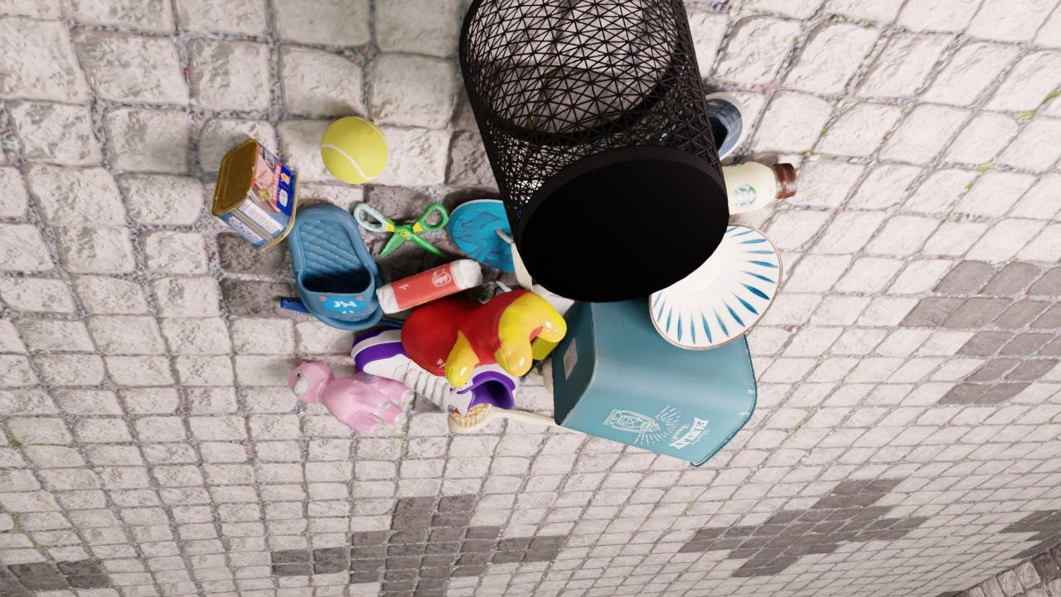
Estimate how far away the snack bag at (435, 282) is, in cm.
92.7
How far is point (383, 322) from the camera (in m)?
0.988
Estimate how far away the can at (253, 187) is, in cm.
75.3
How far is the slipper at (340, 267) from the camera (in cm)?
90.0
